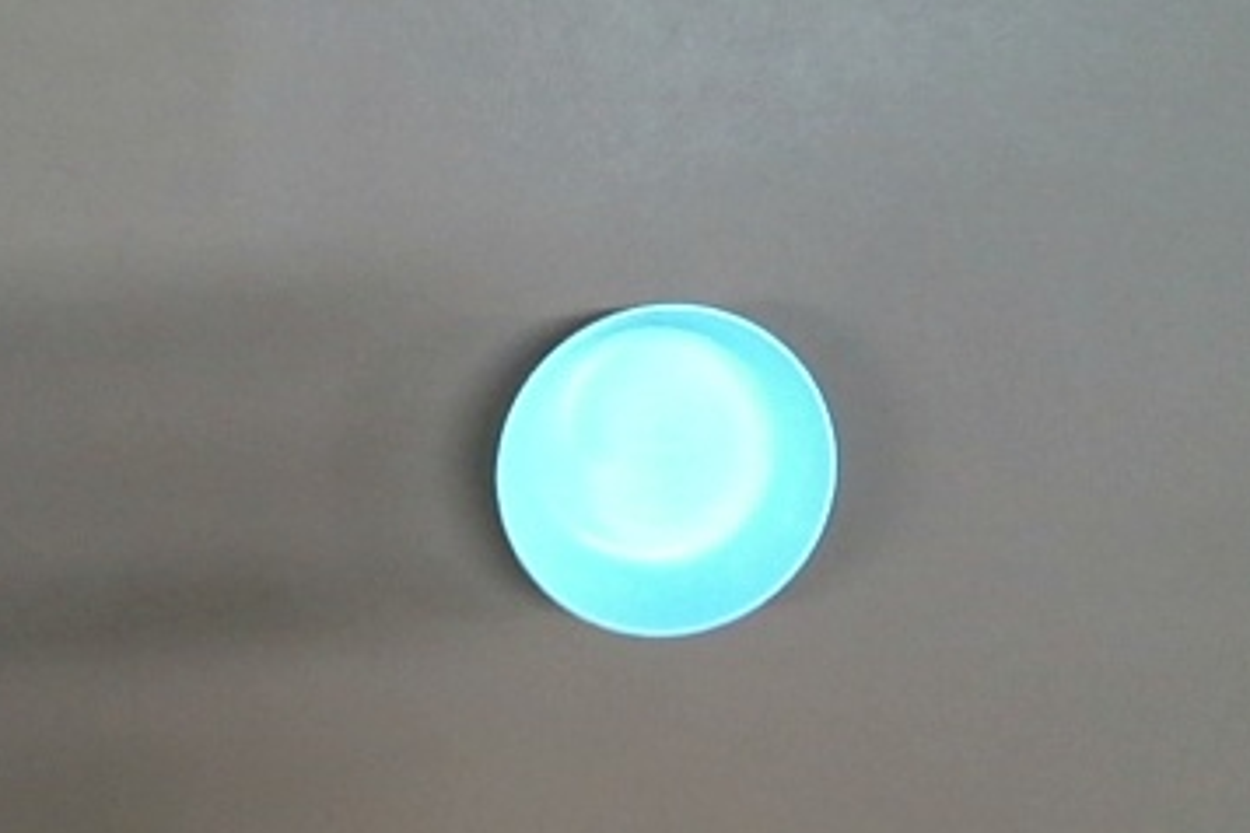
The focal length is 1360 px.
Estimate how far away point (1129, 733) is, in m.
0.563
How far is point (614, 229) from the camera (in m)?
0.501
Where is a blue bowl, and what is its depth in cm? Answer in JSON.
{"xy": [663, 449], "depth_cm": 51.8}
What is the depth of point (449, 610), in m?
0.550
